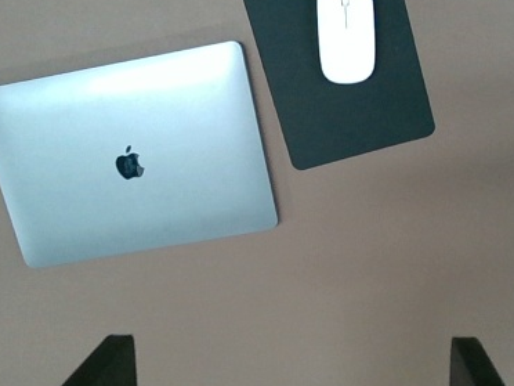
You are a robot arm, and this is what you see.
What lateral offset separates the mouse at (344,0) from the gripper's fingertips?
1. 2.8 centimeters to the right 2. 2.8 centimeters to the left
1

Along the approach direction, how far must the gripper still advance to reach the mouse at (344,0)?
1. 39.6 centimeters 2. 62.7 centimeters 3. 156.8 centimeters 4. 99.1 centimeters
1

